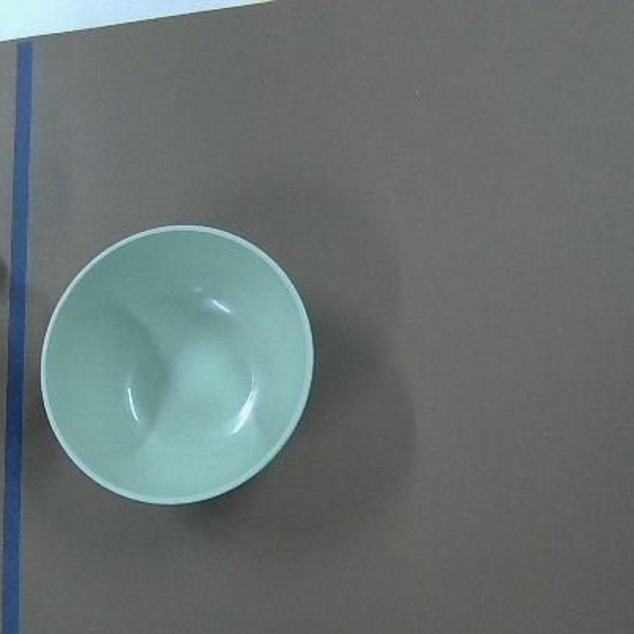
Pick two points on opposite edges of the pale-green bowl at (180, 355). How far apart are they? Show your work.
Real size ≈ 13.4 cm
Opposite edges: (76, 464), (276, 265)
Size in the image = √((276 − 76)² + (464 − 265)²) = 282 px
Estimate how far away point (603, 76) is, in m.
0.393
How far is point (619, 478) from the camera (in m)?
0.360
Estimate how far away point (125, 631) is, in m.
0.388
